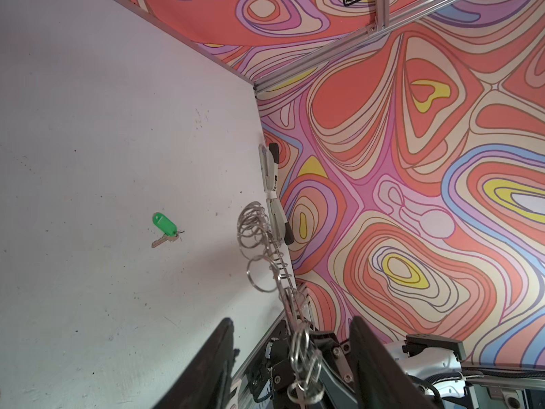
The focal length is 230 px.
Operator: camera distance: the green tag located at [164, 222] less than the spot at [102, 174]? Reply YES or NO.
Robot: NO
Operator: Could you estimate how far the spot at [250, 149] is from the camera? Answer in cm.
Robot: ~72.6cm
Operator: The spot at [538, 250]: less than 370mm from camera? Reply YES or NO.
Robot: NO
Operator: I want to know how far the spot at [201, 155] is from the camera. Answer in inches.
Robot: ~21.1in
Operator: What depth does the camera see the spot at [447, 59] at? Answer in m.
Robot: ~0.603m
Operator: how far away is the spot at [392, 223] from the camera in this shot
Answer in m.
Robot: ~0.711m
